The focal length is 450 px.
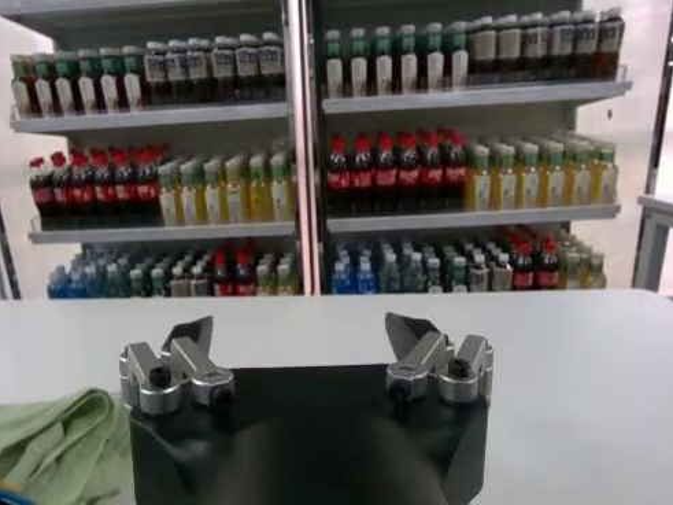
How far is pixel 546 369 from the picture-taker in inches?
16.65

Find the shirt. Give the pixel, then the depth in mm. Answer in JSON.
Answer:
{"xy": [6, 446], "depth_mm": 326}

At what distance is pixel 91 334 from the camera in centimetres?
52.0

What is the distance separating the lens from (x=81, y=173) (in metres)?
1.388

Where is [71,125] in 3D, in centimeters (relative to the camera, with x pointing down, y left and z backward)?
(-39.5, 82.5, -134.6)

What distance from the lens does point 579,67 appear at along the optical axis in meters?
1.363

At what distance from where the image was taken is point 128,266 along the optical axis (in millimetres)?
1525

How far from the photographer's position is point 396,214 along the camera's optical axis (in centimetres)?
140.9

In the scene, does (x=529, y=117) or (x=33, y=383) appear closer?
(x=33, y=383)

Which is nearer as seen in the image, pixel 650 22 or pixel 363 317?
pixel 363 317

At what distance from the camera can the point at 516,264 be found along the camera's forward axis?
4.688ft

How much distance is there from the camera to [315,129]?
50.91 inches

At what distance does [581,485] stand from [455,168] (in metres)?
1.193

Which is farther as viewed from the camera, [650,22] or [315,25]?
[650,22]

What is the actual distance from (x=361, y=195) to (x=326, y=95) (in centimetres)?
32.3

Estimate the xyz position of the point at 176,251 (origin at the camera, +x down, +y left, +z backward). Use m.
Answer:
(-0.003, 0.614, -1.678)

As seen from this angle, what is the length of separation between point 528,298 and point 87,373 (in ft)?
1.719

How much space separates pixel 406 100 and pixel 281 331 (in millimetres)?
1018
